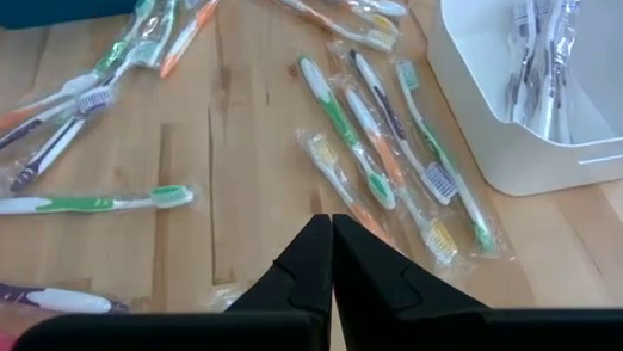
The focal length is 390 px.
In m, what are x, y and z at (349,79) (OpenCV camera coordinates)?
(0.035, -0.091, 0.367)

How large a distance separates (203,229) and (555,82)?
0.971ft

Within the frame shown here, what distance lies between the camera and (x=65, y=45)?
1.324ft

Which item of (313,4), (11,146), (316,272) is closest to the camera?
(316,272)

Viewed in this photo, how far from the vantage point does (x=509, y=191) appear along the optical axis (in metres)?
0.300

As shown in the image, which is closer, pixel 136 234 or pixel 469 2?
pixel 136 234

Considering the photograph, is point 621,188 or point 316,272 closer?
point 316,272

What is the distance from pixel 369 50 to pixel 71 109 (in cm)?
28.4

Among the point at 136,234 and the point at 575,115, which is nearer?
the point at 136,234

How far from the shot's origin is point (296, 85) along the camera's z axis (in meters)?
0.368

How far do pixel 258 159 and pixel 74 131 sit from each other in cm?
16.6

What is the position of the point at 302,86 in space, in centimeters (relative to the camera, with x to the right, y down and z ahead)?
(-0.9, -8.4, 36.7)

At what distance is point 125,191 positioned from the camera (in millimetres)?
313

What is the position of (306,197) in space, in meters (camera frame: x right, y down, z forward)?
(-0.005, 0.017, 0.309)

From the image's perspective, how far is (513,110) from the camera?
1.052ft

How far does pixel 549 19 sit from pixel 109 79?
399mm

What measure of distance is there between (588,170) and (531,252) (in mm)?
70

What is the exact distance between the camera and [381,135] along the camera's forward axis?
32.9 centimetres

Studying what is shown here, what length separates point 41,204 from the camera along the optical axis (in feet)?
0.989

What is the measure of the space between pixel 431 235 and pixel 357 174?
74 millimetres

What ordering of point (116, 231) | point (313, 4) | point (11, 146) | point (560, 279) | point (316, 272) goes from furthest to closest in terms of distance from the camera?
1. point (313, 4)
2. point (11, 146)
3. point (116, 231)
4. point (560, 279)
5. point (316, 272)

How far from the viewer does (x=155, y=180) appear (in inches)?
12.50

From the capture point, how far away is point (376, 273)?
71mm
